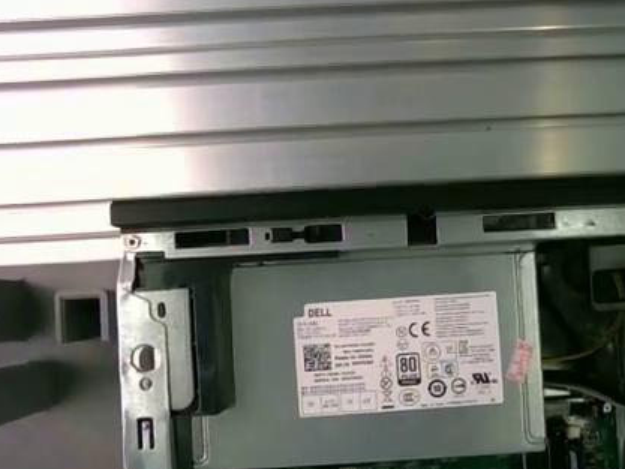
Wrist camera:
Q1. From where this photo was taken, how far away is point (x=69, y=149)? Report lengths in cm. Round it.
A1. 40 centimetres

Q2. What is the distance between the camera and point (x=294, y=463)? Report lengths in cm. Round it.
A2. 22 centimetres

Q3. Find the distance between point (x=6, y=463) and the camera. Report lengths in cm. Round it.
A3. 37 centimetres

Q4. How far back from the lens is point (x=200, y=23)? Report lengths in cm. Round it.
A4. 40 centimetres

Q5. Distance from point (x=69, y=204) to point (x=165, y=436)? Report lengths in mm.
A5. 230 millimetres

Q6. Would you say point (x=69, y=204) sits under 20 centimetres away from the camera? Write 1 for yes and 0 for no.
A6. 0

